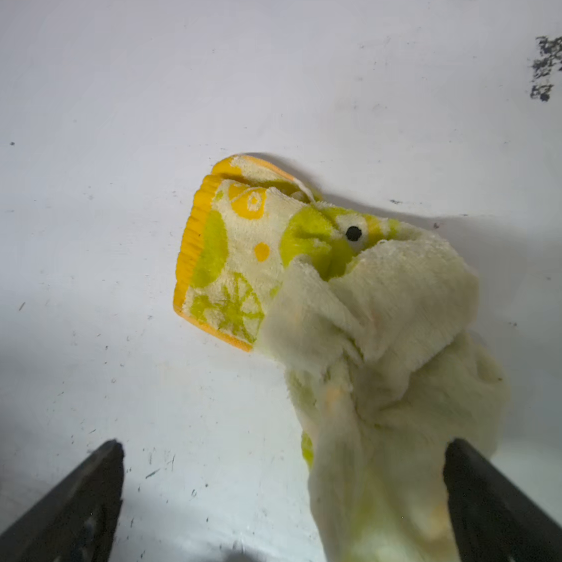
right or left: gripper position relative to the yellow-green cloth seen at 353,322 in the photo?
left
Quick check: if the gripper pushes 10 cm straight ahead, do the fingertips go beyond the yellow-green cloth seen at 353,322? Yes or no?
yes
